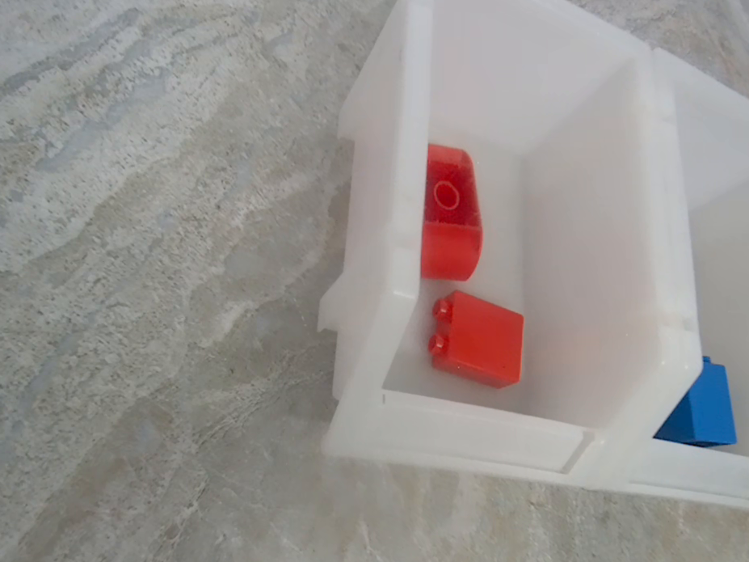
Operator: Looking at this photo, which side of the red lego near 476,344 holds the blue lego near 696,425, right or left?
Robot: right
Operator: Which side of the blue lego near 696,425, right or left in the camera view, faces away from the red lego near 476,344?
Robot: right
